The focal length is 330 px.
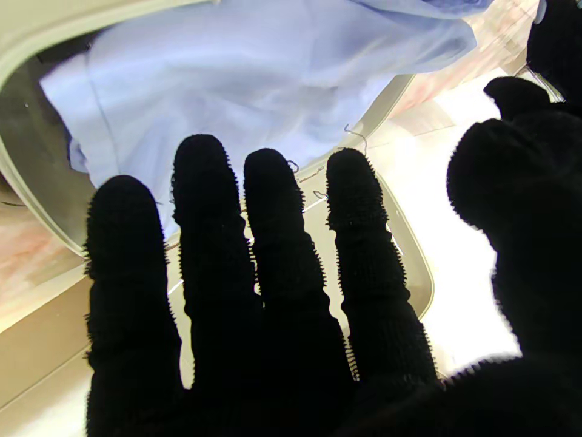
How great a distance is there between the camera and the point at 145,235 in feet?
0.311

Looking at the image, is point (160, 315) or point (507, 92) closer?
point (160, 315)

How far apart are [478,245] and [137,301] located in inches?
23.27

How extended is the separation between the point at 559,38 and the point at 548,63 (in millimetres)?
10

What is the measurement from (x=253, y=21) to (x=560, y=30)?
12.9 cm

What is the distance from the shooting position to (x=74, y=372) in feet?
1.019

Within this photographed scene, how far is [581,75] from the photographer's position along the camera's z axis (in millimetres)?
140

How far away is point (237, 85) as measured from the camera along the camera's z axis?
14.2 cm

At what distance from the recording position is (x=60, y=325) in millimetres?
330

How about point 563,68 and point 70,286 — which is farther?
point 70,286

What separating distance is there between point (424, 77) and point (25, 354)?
60.6 cm

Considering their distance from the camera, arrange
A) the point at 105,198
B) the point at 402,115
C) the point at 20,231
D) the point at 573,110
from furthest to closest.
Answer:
the point at 402,115 > the point at 20,231 > the point at 573,110 > the point at 105,198

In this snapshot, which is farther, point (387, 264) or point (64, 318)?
point (64, 318)

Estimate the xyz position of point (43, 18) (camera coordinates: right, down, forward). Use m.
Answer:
(-0.074, -0.060, 0.100)

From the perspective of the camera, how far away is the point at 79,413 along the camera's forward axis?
11.77 inches

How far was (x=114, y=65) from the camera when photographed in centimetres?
10.9

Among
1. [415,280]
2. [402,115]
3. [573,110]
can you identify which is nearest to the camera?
[573,110]

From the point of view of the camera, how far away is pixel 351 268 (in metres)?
0.105

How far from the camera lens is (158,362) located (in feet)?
0.277

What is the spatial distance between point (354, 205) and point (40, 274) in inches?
13.62

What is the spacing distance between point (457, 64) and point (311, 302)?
603 mm

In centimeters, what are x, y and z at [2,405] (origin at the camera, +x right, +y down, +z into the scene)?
(-24.4, 15.8, 28.4)

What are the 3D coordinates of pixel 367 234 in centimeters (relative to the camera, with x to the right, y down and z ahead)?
(2.5, 0.5, 10.8)
